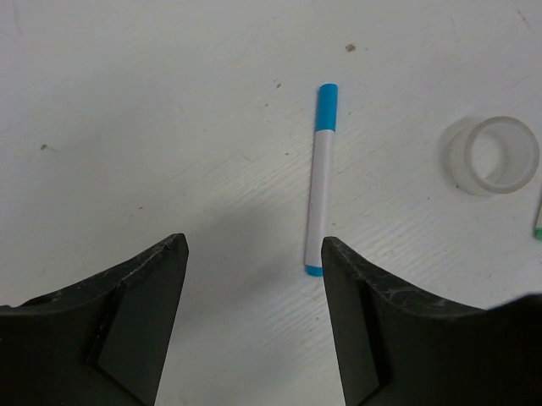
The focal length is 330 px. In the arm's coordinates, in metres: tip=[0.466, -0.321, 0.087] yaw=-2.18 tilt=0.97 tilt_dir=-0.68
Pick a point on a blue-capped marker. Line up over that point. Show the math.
Blue-capped marker: pixel (326, 106)
Going straight down, the gripper lands at: (247, 241)
Offset right in the picture ~ 0.050 m
Offset up in the picture ~ 0.086 m
Picture right, in the arm's axes = (cos(yaw), sin(yaw)) = (cos(-2.18), sin(-2.18)) = (-0.572, -0.820)
Picture up, in the arm's axes = (-sin(yaw), cos(yaw)) = (0.820, -0.572)
Move = offset right * picture right + offset up * picture up = 0.050 * (-0.572, -0.820) + 0.086 * (0.820, -0.572) = (0.042, -0.090) m
Target = tip + move = (0.466, -0.321) + (0.042, -0.090) = (0.508, -0.411) m
Distance to move = sqrt(0.042**2 + (-0.090)**2) = 0.099 m
Lined up already (within 0.02 m)? 0.099 >= 0.02, so no
